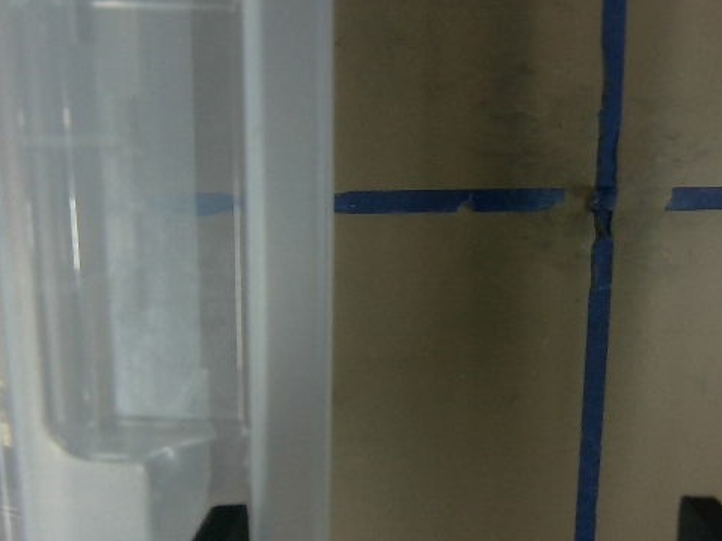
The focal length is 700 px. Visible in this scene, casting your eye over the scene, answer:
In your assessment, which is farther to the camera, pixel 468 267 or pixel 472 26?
pixel 468 267

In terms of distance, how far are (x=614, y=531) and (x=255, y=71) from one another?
0.897ft

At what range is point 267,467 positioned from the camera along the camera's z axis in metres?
0.19

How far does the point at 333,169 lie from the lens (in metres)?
0.30

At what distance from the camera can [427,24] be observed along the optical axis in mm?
284

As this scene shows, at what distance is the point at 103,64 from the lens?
0.931 ft

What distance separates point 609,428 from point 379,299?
124 mm

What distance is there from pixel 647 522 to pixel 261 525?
0.711 ft

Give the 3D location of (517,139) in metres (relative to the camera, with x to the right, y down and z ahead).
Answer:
(0.067, -0.056, 0.292)

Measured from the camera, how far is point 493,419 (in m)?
0.32

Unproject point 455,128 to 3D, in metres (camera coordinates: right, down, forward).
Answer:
(0.040, -0.060, 0.292)

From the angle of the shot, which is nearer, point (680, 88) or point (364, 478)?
point (680, 88)

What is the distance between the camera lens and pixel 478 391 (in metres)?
0.32

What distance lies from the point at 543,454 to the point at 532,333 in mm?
60

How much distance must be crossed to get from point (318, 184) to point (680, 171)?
0.598 ft

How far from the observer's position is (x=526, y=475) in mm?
326

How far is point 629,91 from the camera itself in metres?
0.28

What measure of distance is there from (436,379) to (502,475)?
5.8 cm

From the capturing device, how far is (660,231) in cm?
29.6

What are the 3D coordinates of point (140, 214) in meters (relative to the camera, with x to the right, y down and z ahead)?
(-0.090, -0.023, 0.294)

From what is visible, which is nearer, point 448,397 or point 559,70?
point 559,70
